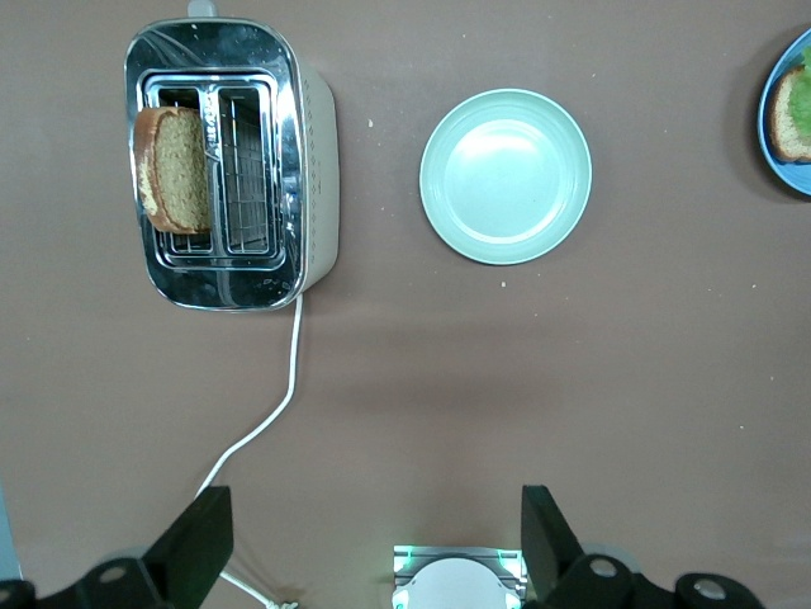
With the camera held level facing north, which way from centre lies the toaster, west or east? Answer in JSON.
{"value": "west"}
Would it be wrong to say the toaster is in the right half of the picture? Answer in JSON.
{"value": "yes"}
